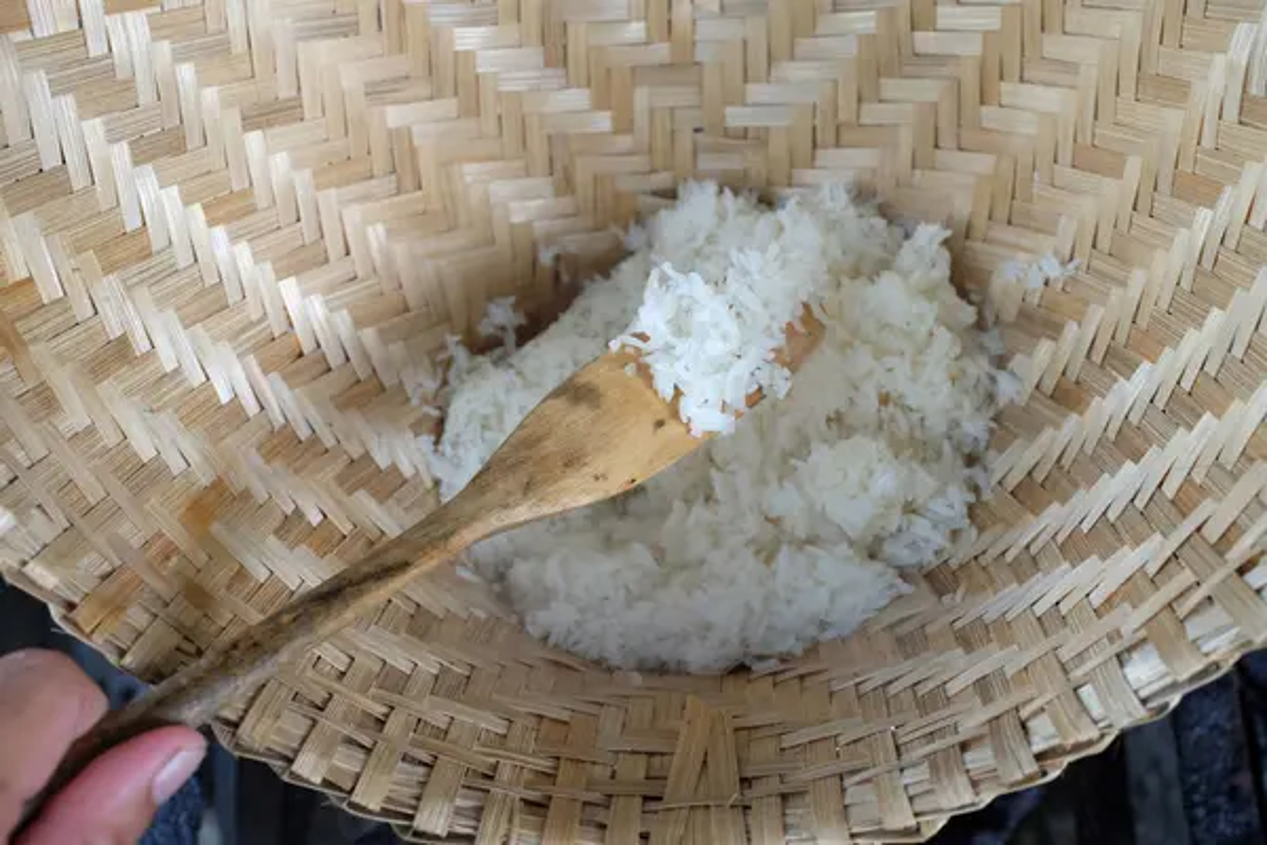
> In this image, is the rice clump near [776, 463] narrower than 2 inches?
Nope
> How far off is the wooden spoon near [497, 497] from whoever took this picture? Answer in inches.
19.4 inches
